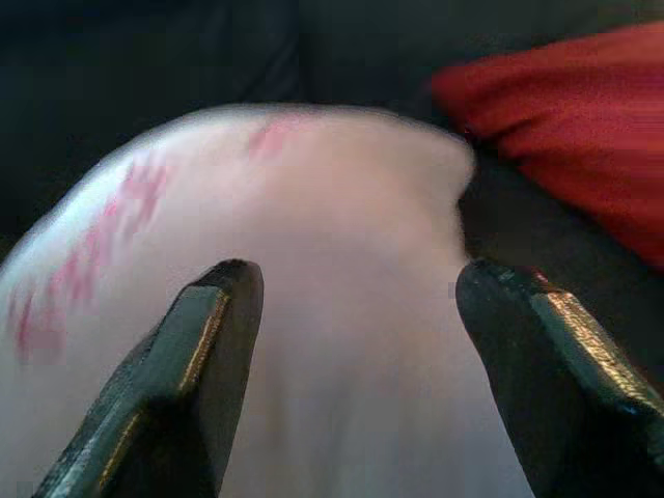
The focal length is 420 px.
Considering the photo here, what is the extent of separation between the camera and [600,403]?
5.8 centimetres

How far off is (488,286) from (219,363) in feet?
0.185

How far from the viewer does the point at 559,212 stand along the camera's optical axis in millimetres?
401

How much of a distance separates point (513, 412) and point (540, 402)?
0.46 inches

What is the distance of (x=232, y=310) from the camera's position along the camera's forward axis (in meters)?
0.075

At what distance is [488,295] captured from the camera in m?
0.089

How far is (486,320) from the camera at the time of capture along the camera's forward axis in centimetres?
9.1

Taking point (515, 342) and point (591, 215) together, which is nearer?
point (515, 342)

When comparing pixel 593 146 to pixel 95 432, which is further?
pixel 593 146

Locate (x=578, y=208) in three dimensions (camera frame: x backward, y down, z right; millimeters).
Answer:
(-394, -36, 229)

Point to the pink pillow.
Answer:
[342,208]

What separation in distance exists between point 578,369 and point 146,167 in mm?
247

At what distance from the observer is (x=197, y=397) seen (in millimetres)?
60

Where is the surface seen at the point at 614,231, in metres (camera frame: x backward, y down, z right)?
(-0.360, -0.012, 0.241)

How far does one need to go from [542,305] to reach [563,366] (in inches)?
0.44

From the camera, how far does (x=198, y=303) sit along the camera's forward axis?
72mm

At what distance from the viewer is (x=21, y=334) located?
0.172 metres
